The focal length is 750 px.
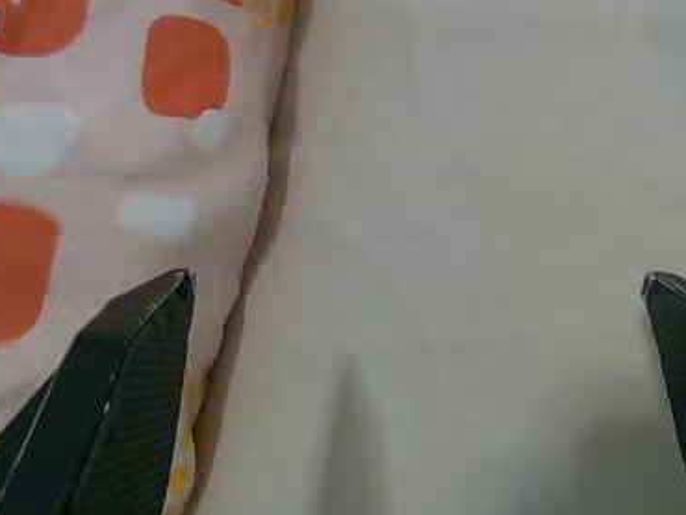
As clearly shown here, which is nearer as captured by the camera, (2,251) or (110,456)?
(110,456)

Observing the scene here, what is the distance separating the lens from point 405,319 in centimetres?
18.6

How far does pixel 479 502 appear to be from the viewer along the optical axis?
0.533 ft

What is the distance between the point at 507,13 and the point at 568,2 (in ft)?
0.055

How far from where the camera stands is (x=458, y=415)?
0.171 m

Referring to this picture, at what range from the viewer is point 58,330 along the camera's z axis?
6.78 inches

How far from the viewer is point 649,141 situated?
0.538 ft

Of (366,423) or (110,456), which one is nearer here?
(110,456)

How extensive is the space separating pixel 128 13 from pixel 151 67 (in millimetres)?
17

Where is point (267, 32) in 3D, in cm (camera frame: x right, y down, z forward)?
(-2.2, -6.6, 21.6)

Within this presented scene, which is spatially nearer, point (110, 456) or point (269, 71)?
point (110, 456)

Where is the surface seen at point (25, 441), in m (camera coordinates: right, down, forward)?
(-0.031, 0.018, 0.076)

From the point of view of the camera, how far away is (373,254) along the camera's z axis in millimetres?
198

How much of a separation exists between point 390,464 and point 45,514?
11.6cm

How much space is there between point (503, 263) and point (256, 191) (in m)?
0.070

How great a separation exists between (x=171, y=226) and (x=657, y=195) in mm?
112

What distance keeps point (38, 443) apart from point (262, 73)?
154mm

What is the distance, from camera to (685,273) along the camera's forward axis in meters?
0.149

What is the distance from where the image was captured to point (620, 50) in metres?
0.177

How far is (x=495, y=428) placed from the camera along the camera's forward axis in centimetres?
16.5

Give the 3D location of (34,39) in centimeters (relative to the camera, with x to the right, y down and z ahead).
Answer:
(-8.1, -5.7, 19.4)
